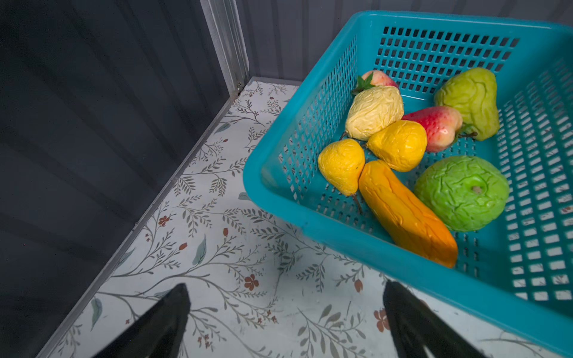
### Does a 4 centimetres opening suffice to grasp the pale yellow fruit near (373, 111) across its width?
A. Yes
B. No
B

